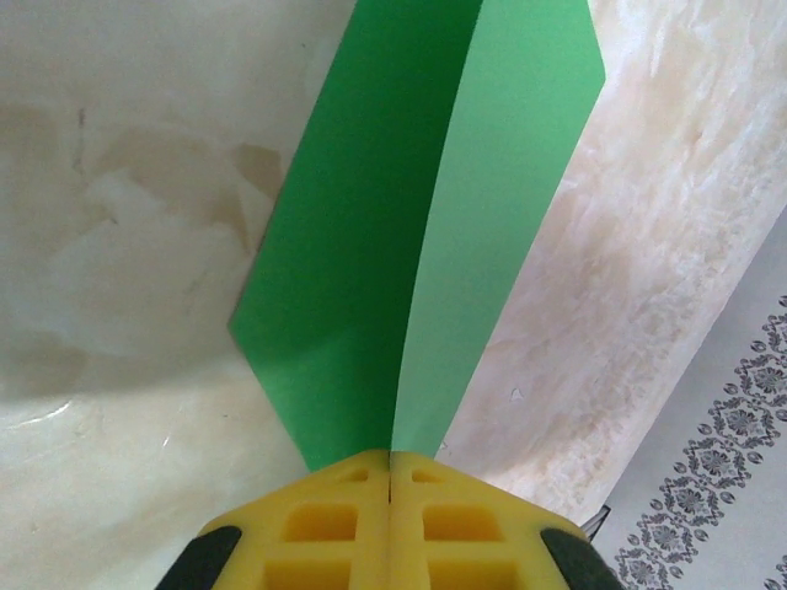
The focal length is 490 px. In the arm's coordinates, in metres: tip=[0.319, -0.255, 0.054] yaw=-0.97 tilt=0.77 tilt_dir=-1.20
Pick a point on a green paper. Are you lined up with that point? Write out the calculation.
Green paper: pixel (335, 343)
Going straight down, the gripper lands at: (331, 422)
Gap right in the image: about 0.005 m
Gap up in the image: about 0.017 m
Image right, in the arm's axes = (cos(yaw), sin(yaw)) = (cos(-0.97), sin(-0.97)) = (0.565, -0.825)
Image up, in the arm's axes = (-sin(yaw), cos(yaw)) = (0.825, 0.565)
Move = gap right * image right + gap up * image up = 0.005 * (0.565, -0.825) + 0.017 * (0.825, 0.565) = (0.017, 0.005) m
New position = tip + move = (0.319, -0.255) + (0.017, 0.005) = (0.336, -0.250) m
Length of the move = sqrt(0.017^2 + 0.005^2) = 0.018 m
Lined up (within 0.02 m)? 0.018 < 0.02, so yes
